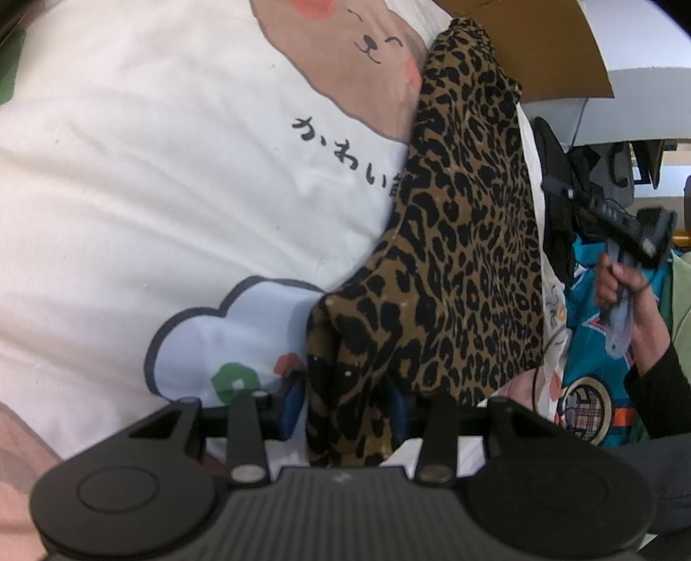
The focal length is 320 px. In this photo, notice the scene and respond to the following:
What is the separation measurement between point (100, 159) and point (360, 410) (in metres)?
0.154

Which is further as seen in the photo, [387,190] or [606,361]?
[606,361]

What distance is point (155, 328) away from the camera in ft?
0.336

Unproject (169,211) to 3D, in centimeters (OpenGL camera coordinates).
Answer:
(-6.6, 3.3, -10.5)

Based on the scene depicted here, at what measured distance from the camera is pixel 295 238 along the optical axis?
14.6cm

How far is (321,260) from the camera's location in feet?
0.511

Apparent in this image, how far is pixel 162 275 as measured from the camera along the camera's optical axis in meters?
0.104

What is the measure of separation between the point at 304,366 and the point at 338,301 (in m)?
0.039

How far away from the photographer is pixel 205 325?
0.116 m

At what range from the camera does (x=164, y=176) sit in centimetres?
10.2

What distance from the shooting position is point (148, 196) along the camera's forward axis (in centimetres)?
9.9

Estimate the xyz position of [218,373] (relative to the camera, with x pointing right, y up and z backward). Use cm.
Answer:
(-5.0, -3.0, -12.0)

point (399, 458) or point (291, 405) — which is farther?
point (399, 458)

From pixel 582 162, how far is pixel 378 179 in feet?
2.279

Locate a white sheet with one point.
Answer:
[130, 181]

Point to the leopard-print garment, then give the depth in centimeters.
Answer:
[467, 242], 22.8 centimeters

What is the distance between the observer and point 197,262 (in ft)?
0.373

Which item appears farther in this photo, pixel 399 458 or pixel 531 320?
pixel 531 320

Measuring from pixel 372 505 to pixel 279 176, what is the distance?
0.134m
